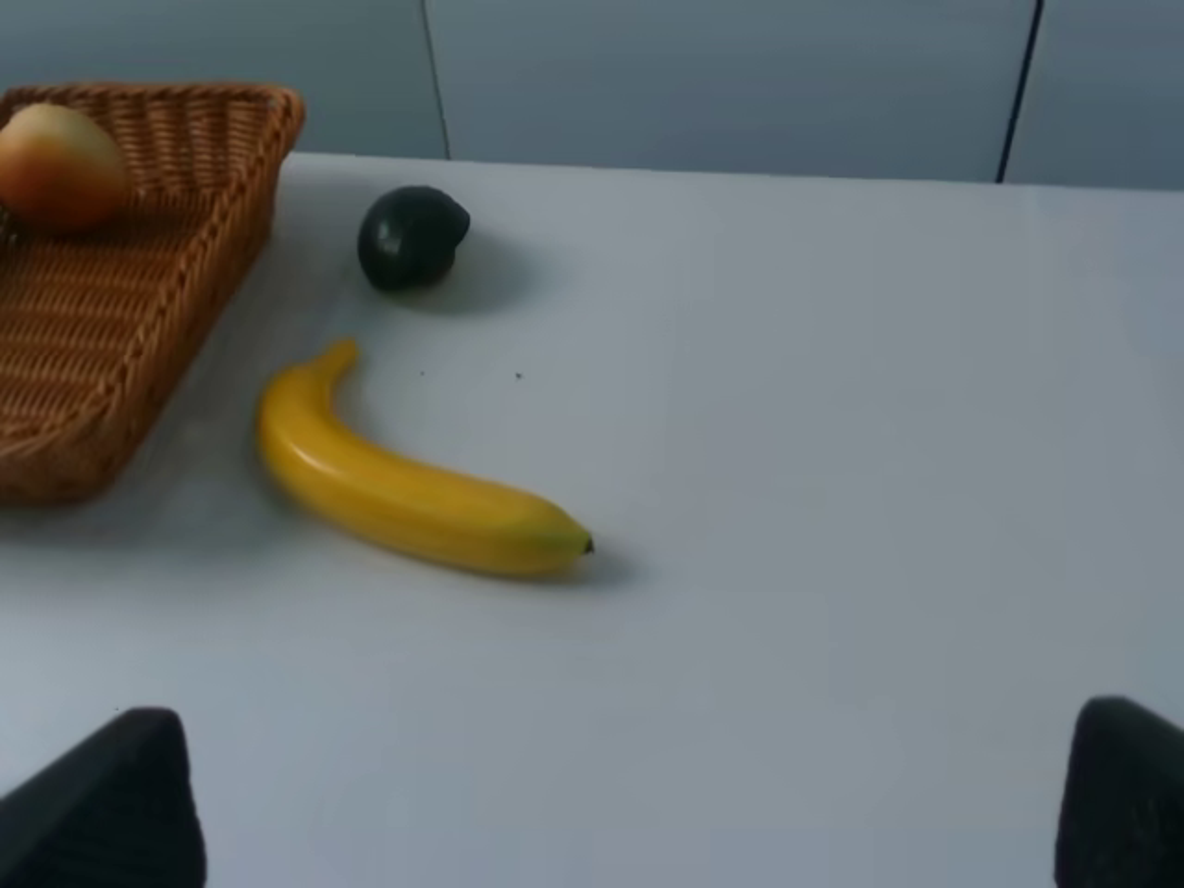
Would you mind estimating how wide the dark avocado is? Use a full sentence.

The estimated width of the dark avocado is 1.9 inches.

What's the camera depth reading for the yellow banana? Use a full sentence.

Along the camera's viewing axis, the yellow banana is 17.9 inches out.

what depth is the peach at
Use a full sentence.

The peach has a depth from the camera of 23.4 inches.

